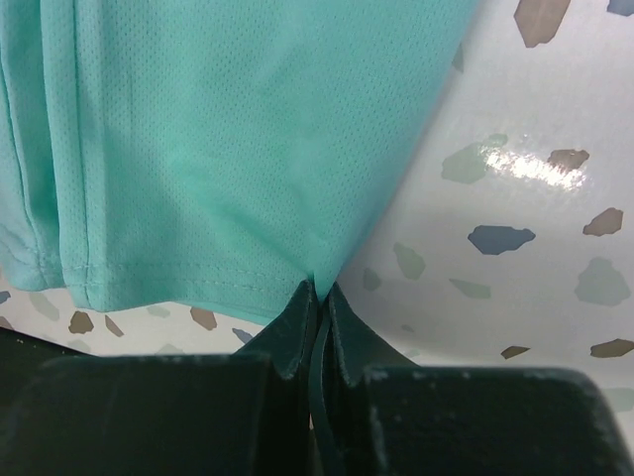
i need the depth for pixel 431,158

119 mm

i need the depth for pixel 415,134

114 mm

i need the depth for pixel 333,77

109 mm

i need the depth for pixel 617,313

131 mm

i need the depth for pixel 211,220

141 mm

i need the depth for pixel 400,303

148 mm

